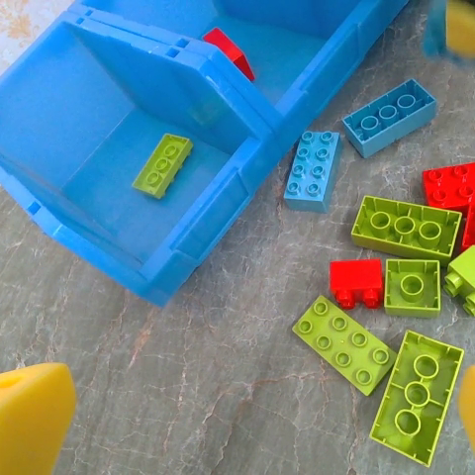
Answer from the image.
A gripper closing on the long green brick at (405, 230) needs an opening of about 3.5 centimetres.
The estimated width of the light blue brick at (405, 109) is 3.6 centimetres.
The true length of the long green brick at (405, 230), not its pixel size, is 6.4 centimetres.
The range from the camera to the green lego at (416, 401) is 21.4 centimetres.
Judging from the image, the light blue brick at (405, 109) is about 6.8 centimetres long.
